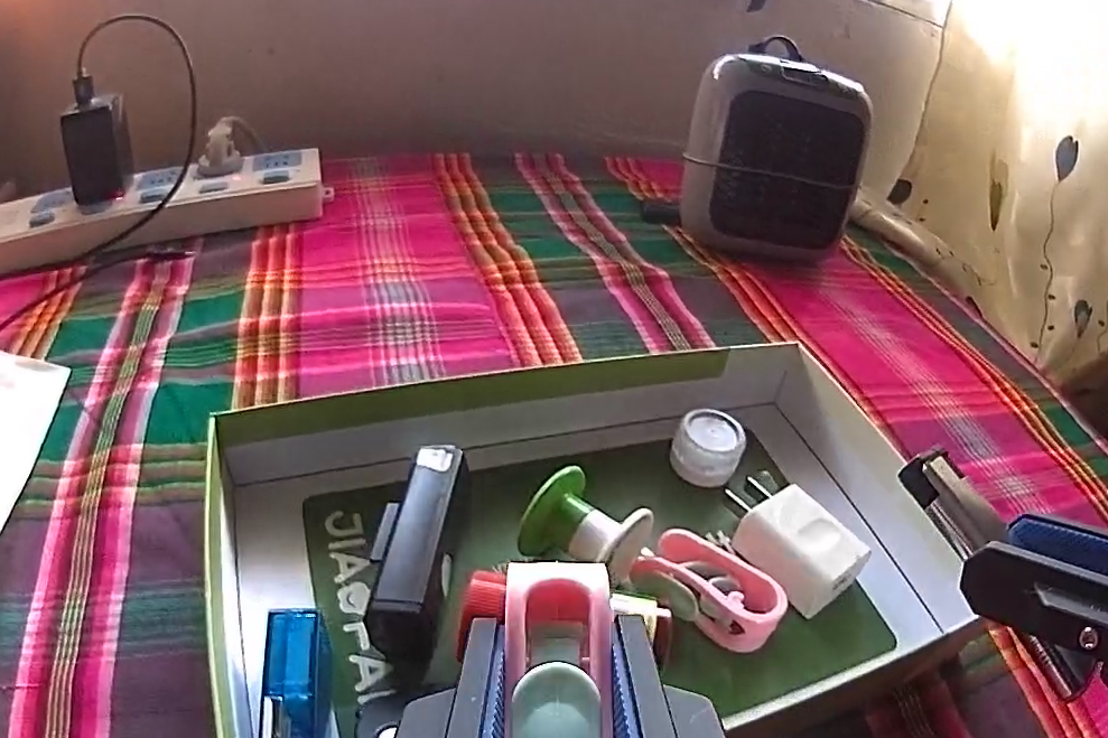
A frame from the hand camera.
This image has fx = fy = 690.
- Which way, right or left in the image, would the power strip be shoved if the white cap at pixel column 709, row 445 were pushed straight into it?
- Left.
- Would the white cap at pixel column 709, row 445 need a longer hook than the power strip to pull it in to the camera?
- No.
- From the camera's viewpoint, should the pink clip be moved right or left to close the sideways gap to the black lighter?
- Left.
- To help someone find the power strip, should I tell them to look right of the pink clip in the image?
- No.
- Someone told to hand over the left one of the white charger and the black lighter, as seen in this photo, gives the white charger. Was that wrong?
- Yes.
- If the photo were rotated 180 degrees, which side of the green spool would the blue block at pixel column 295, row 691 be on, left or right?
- Right.
